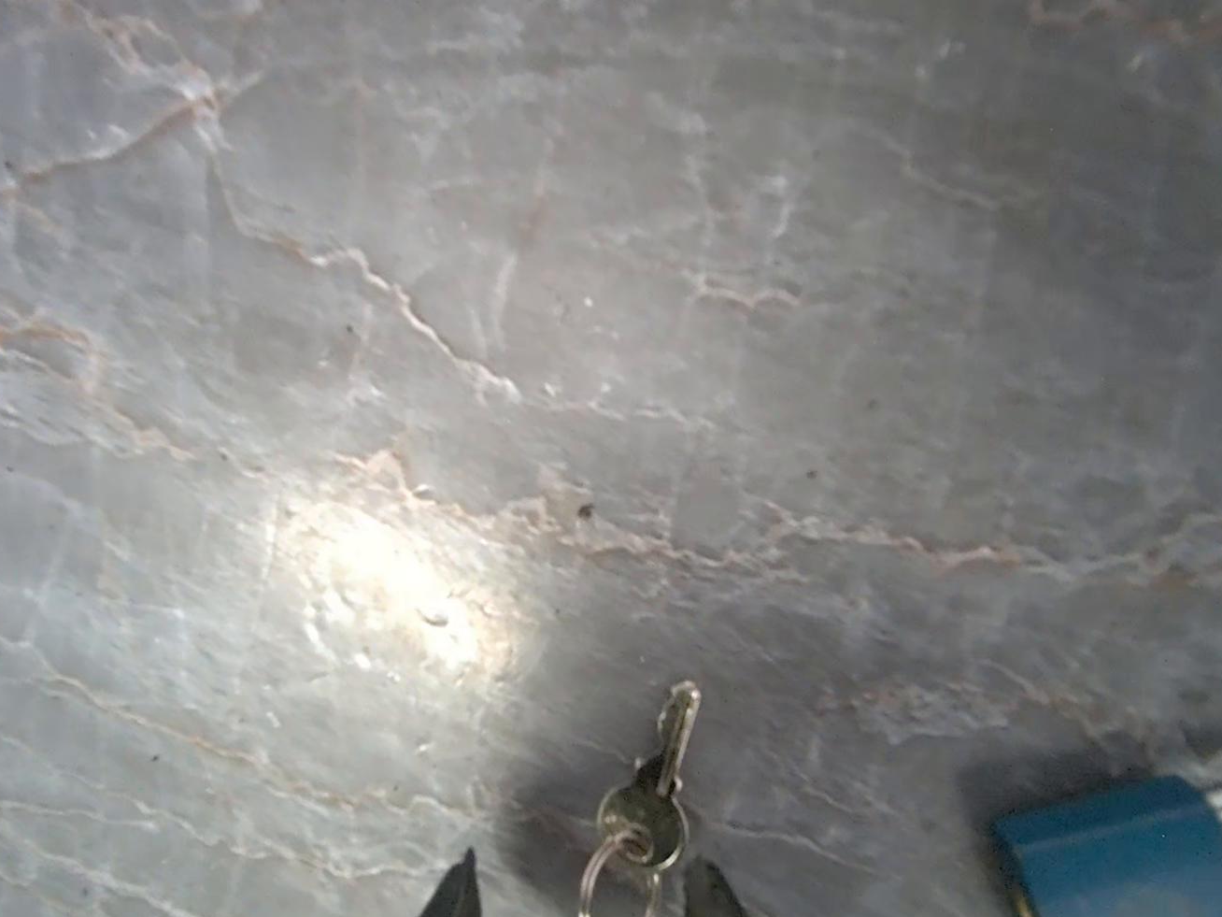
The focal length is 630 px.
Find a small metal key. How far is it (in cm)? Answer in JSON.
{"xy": [642, 820], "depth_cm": 10.1}
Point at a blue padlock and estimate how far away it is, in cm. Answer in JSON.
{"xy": [1134, 905], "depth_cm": 8.2}
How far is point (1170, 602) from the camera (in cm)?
8.4
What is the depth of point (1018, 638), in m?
0.088
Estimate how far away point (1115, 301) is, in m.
0.078
